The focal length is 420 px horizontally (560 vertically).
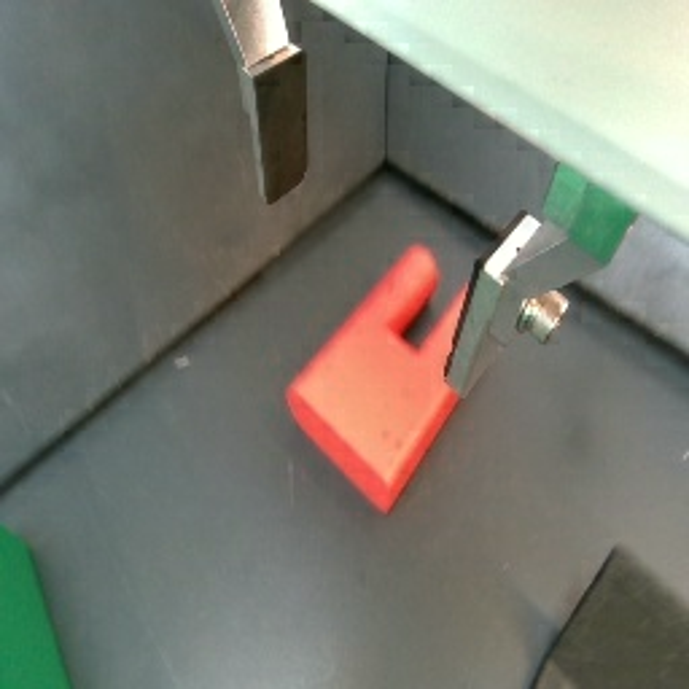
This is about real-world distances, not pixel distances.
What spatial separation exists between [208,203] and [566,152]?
0.213 m

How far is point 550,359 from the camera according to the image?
0.231m

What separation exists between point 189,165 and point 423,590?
0.204 meters

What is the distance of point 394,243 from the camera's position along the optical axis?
0.280 m

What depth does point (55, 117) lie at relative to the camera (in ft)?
0.672

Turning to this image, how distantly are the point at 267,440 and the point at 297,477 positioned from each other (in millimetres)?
22

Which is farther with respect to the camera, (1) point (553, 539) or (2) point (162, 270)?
(2) point (162, 270)

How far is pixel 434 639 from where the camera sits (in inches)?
6.51

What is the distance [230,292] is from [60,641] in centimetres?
14.8

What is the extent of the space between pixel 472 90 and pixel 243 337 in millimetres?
189

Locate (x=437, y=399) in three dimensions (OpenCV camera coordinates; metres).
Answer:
(0.046, 0.018, 0.192)

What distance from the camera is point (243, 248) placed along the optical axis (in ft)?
0.834

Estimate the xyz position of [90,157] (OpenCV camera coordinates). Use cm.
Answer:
(-12.5, -7.2, 21.2)

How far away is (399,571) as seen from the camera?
0.586 feet

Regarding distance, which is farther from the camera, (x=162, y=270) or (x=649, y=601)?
(x=162, y=270)

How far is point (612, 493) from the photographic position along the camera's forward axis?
0.193 metres

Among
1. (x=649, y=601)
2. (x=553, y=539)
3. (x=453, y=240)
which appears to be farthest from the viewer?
(x=453, y=240)

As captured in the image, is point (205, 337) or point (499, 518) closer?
point (499, 518)

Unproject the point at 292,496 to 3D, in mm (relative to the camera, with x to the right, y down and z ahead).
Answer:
(-21, 52, 196)

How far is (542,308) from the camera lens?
112 millimetres

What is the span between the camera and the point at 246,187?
10.04 inches

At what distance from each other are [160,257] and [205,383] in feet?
0.190

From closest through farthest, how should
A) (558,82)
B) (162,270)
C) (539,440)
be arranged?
(558,82)
(539,440)
(162,270)
